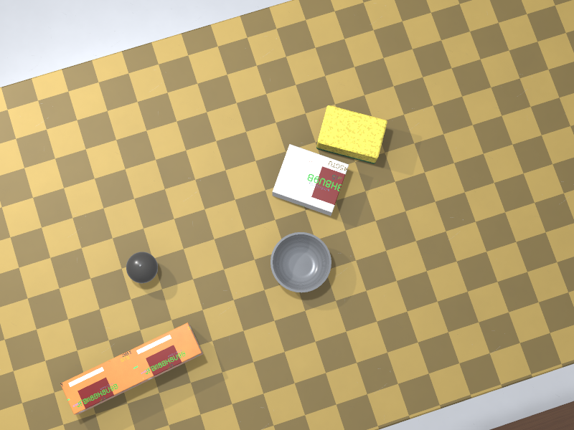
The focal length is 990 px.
Query: Guess how far the box near [131, 368] is from the lens.
A: 8.77 m
B: 1.31 m
C: 4.65 m
D: 2.46 m
Result: B
Query: Guess how far the bowl near [300, 262] is from the lens.
A: 2.52 m
B: 1.37 m
C: 0.74 m
Result: B
Query: Guess how far the point at [321, 181] is from the lens.
A: 0.93 m
B: 1.37 m
Result: B
Query: Guess how far the point at [356, 122] is from the lens.
A: 0.86 m
B: 1.37 m
C: 2.18 m
Result: B
